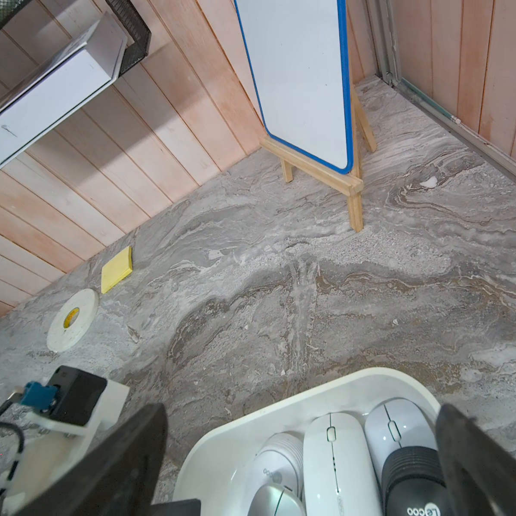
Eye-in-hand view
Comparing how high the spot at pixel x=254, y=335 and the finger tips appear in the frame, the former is higher.
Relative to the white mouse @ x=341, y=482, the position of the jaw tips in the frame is higher.
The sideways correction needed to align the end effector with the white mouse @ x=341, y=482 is 0.03 meters right.
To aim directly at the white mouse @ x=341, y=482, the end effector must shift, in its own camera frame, down.
